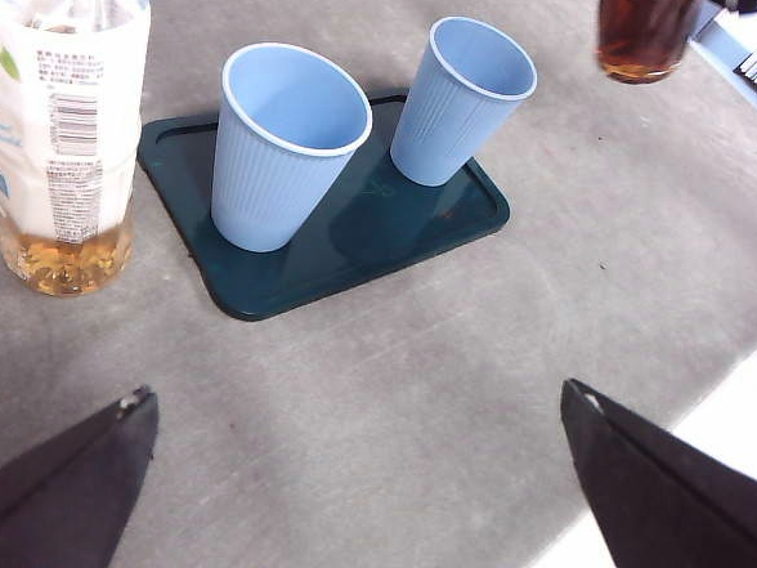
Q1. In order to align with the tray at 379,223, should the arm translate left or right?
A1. Right

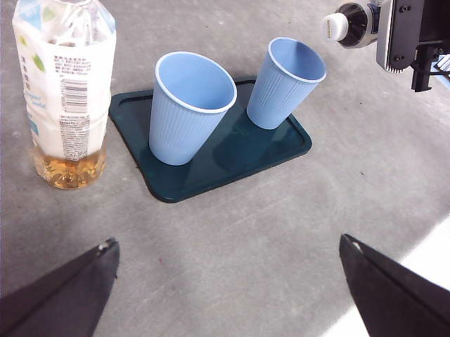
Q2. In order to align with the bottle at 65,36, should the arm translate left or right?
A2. Left

